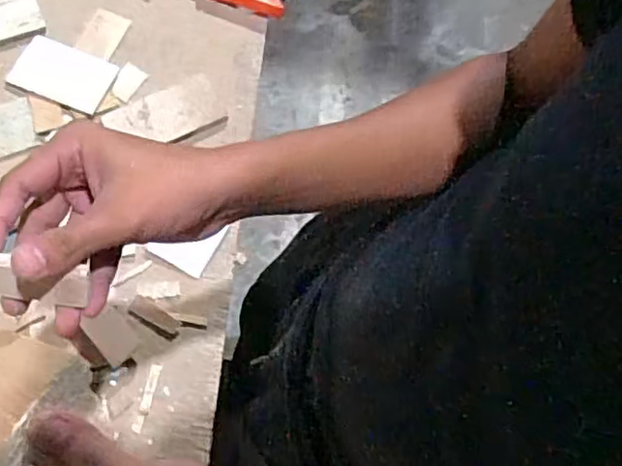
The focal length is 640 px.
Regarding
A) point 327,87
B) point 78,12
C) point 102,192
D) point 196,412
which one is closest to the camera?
point 102,192

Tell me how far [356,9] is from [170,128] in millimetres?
1199

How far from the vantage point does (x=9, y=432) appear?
0.25 m

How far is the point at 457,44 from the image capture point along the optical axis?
1.83 meters

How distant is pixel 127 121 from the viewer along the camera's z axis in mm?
761

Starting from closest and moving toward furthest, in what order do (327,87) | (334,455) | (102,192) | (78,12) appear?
(102,192)
(334,455)
(78,12)
(327,87)

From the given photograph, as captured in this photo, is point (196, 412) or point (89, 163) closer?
point (89, 163)

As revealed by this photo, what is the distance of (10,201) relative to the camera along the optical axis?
0.31 metres

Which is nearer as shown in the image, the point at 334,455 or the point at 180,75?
the point at 334,455

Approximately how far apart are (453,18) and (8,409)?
1810 millimetres

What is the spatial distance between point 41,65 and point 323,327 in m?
0.52

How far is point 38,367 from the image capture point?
271 mm

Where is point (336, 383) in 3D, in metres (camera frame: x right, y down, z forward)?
(0.014, 0.103, 0.467)

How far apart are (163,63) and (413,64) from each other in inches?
44.19

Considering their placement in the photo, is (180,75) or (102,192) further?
(180,75)

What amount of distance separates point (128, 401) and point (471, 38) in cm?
149.9

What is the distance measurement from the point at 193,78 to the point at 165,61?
45mm

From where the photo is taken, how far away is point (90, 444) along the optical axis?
26.4 cm

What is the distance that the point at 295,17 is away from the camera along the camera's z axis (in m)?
1.75

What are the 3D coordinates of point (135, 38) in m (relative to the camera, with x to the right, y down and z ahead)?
(-0.229, -0.258, 0.801)

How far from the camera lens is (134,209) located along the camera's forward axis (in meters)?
0.31

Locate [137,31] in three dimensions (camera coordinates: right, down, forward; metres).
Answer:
(-0.228, -0.268, 0.805)

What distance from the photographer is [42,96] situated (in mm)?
746
